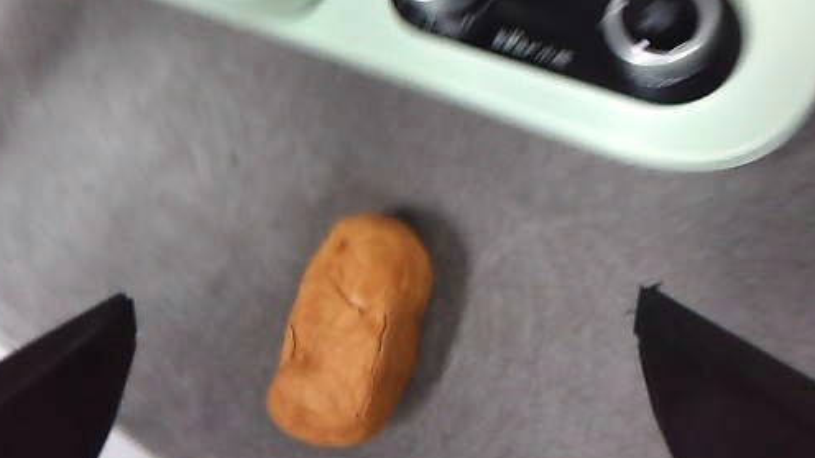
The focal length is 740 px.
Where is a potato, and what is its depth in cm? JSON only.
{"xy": [354, 327], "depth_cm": 28.3}
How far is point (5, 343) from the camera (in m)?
0.410
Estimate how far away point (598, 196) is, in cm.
30.8
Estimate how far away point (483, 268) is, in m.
0.319
